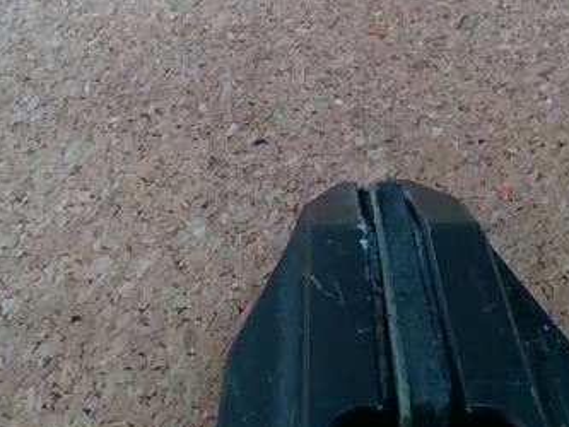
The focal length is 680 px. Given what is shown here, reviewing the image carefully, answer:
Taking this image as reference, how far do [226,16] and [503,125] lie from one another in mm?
64

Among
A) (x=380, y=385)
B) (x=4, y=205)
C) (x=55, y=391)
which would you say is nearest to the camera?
(x=380, y=385)

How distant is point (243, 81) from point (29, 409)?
68 millimetres

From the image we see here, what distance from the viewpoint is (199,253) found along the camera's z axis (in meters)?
0.112

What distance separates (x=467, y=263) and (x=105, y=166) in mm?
74

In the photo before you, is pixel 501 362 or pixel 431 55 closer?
pixel 501 362

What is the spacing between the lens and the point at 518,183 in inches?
4.26

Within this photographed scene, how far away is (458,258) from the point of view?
0.250 ft

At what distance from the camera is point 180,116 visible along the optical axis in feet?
0.421

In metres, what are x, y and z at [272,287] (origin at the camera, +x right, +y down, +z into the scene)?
(-0.001, 0.009, 0.082)

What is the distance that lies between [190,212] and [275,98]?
2.8 cm

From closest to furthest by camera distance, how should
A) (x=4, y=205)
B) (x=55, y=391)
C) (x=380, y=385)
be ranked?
1. (x=380, y=385)
2. (x=55, y=391)
3. (x=4, y=205)

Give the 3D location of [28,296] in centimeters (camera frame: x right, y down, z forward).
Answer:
(-4.2, 1.3, 11.3)

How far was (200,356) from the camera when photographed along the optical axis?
4.03 inches

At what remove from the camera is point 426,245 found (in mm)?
80

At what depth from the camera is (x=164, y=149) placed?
125 millimetres

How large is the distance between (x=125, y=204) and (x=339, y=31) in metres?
0.055

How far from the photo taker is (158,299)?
10.8 cm

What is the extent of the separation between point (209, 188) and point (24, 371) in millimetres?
41

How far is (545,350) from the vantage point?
0.067 m

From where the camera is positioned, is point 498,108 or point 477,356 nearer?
point 477,356

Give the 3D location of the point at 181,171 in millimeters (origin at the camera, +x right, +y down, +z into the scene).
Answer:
(-18, -8, 121)

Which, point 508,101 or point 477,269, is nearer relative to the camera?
point 477,269
